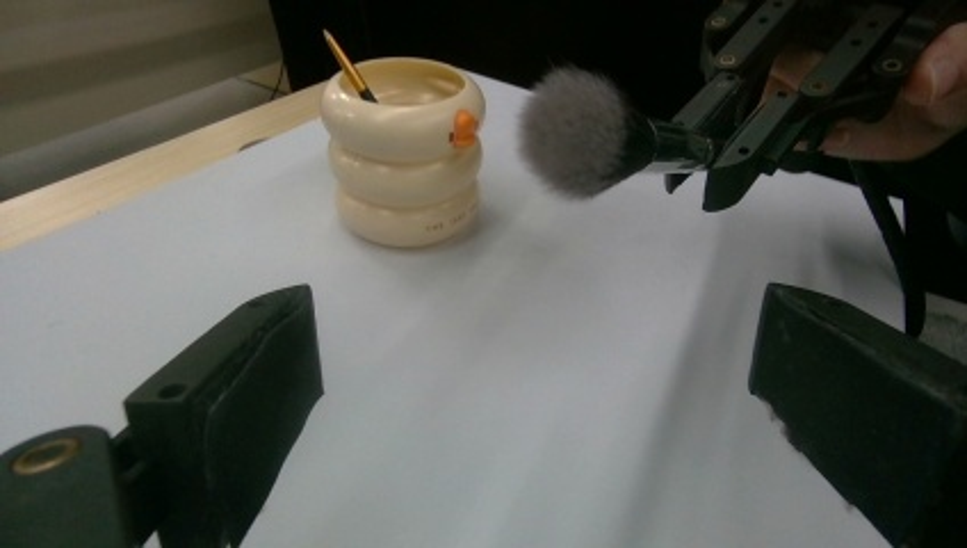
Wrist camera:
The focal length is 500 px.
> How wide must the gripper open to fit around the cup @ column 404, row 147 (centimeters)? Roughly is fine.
around 9 cm
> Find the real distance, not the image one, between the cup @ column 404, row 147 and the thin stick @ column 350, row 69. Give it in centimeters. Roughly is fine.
around 7 cm
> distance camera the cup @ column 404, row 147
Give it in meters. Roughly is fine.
around 0.28 m
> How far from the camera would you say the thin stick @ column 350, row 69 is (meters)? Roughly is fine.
around 0.31 m
